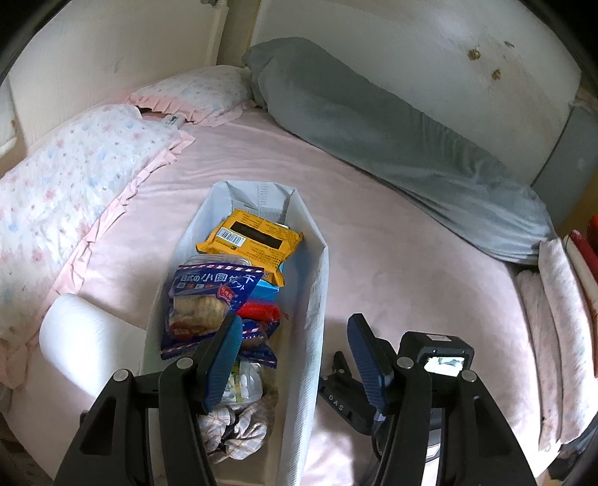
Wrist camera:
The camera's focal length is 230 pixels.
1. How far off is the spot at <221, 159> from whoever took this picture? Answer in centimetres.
~45.3 centimetres
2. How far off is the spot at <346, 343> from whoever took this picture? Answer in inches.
~10.7 inches
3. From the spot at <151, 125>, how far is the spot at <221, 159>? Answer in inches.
~8.0 inches
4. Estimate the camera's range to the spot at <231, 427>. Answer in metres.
~0.145 metres
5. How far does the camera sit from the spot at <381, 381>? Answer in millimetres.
~71 millimetres
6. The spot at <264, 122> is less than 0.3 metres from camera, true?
no
